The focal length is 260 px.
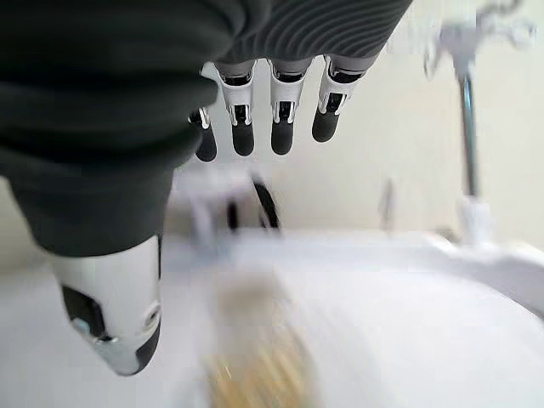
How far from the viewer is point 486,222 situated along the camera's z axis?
0.37 m

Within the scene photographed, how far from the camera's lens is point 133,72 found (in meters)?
0.04

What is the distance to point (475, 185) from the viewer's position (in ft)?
1.25

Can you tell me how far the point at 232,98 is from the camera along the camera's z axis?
0.12 metres

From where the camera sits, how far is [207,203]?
1.587ft
